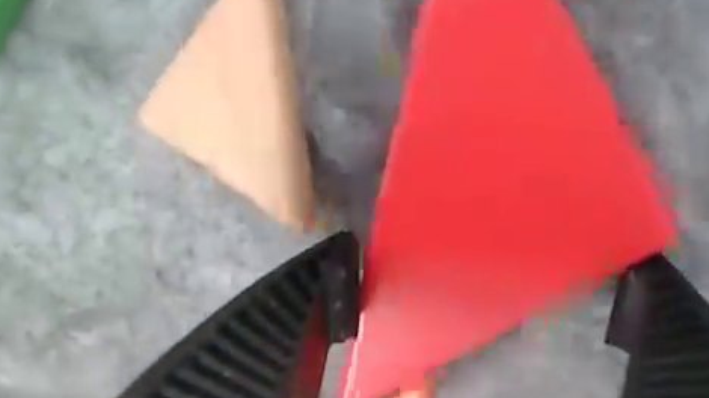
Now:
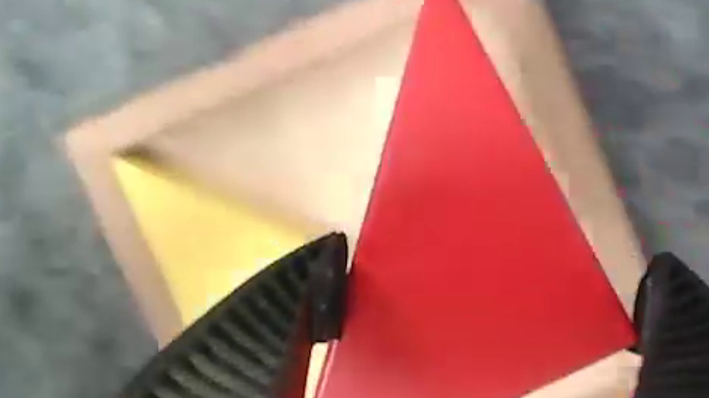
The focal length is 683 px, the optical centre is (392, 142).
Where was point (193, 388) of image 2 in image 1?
on the gripper
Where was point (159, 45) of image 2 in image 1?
out of view
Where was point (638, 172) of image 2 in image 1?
out of view
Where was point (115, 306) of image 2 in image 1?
out of view
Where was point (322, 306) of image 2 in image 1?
on the gripper
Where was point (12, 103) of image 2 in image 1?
out of view
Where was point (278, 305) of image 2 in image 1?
on the gripper
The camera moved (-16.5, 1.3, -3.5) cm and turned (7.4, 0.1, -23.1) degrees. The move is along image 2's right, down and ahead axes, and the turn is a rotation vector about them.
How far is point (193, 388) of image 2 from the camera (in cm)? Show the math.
In image 1: it moves with the camera, so can't triangulate
Depth by eye ≈ 9.0 cm
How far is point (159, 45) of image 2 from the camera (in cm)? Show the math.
In image 1: out of view, so can't triangulate
Depth by eye ≈ 18.3 cm
